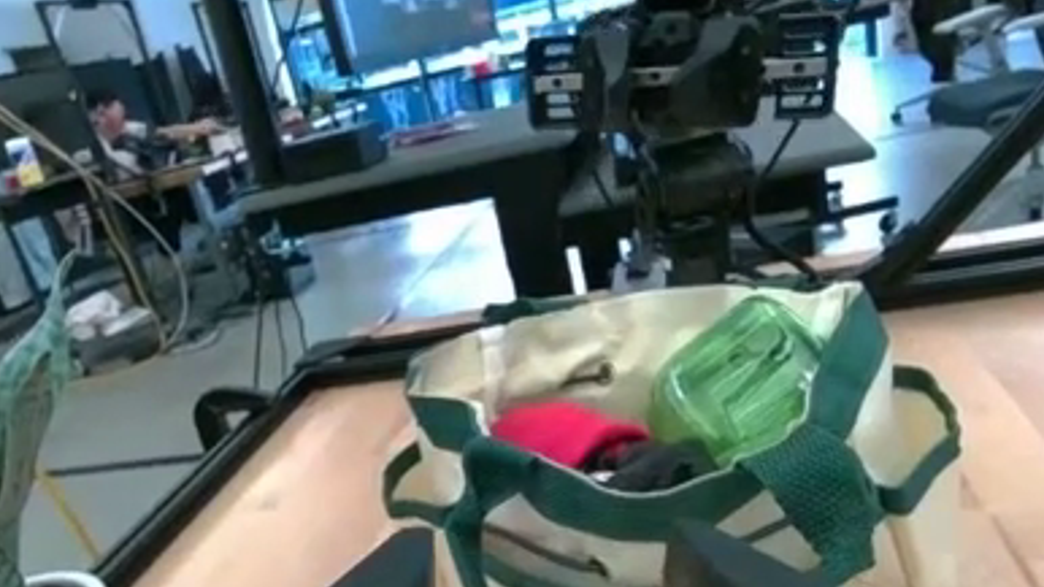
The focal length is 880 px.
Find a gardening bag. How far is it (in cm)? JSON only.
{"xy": [842, 499], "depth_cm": 23.6}
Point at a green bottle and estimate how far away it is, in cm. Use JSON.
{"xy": [734, 380], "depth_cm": 31.5}
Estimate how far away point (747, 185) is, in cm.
67.9
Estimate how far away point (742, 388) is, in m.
0.310
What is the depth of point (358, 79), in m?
1.010
